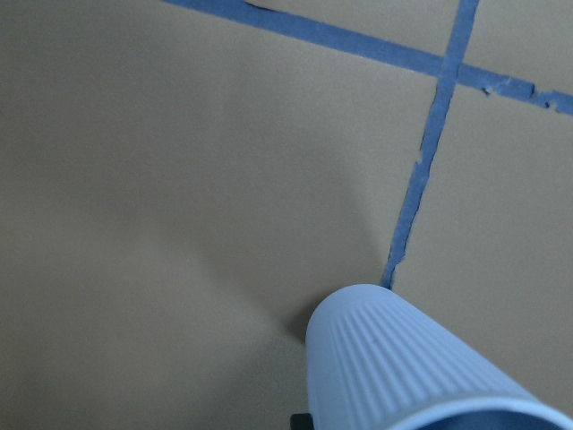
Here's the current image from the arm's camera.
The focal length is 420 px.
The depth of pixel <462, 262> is 228 mm.
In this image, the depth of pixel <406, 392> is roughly 120 mm.
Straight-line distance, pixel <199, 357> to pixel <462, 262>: 151 mm.
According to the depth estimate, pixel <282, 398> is 230 mm from the camera.
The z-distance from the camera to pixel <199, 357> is 219 mm.
